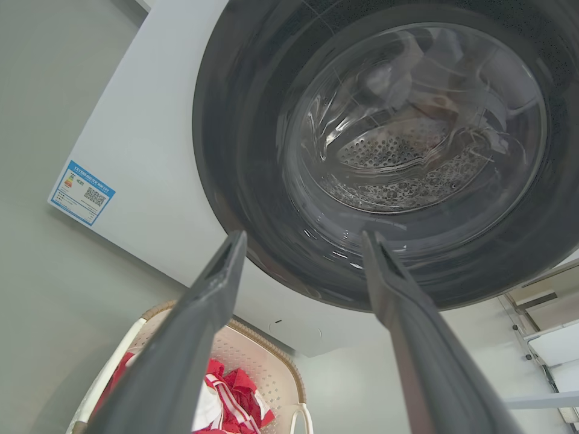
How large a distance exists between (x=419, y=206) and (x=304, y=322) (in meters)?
0.326

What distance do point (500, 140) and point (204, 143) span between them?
34.2 cm

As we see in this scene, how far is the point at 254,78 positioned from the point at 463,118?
9.48 inches

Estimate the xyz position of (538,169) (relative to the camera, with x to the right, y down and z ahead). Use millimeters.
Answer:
(286, -55, 320)

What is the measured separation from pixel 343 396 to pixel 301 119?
768 mm

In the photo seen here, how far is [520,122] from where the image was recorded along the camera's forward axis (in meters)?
0.304

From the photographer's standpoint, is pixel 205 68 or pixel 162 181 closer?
pixel 205 68

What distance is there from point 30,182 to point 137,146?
25.8 centimetres

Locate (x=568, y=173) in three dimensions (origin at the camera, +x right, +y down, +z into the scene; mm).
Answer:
(308, -49, 304)

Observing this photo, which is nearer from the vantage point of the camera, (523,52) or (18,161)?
(523,52)

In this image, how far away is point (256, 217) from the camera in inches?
15.73

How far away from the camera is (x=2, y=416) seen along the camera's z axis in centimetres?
33.7

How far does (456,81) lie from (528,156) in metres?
0.121

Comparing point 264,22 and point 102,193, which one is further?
point 102,193

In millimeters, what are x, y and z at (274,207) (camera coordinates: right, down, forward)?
(-20, -13, 399)

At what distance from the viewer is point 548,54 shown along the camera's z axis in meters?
0.248

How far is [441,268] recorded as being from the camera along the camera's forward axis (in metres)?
0.430

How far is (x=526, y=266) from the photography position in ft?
1.246

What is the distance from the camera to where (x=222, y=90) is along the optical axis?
0.312m

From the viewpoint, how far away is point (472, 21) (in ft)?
0.839

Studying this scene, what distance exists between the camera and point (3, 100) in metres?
0.522
